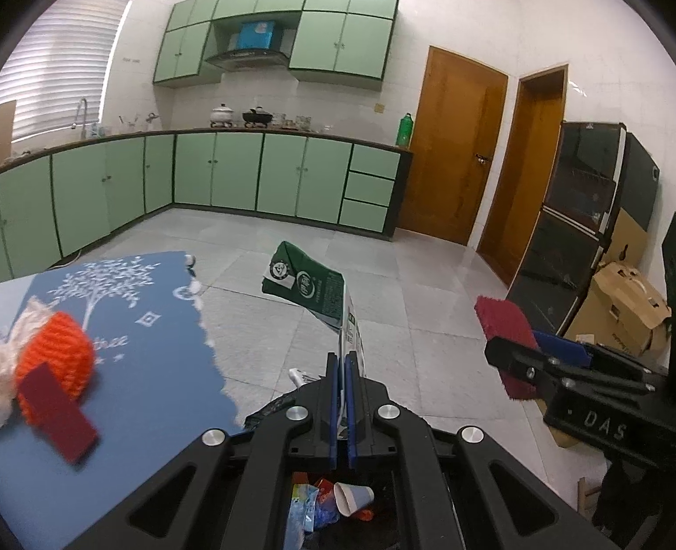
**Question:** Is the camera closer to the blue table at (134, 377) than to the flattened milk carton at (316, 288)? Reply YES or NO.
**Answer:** NO

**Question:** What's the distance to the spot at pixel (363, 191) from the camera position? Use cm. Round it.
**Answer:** 203 centimeters

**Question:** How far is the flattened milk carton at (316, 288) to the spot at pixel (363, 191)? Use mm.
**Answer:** 2013 millimeters

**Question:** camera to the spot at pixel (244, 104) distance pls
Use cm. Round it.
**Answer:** 220 centimeters

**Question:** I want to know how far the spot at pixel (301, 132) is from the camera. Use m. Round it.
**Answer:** 1.87 meters

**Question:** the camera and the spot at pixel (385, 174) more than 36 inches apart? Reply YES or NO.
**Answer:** YES

